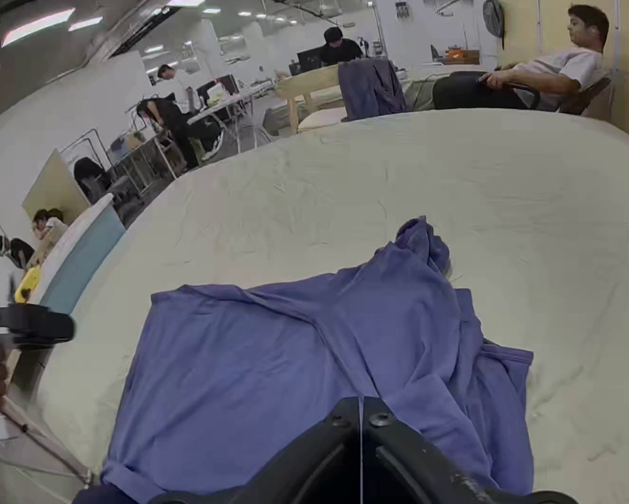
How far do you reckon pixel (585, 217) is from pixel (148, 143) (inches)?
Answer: 164.2 inches.
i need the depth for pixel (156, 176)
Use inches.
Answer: 175.4 inches.
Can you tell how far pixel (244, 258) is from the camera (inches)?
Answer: 19.2 inches.
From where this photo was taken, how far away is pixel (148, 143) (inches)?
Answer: 122.2 inches.
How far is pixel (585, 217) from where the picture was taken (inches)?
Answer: 11.3 inches.
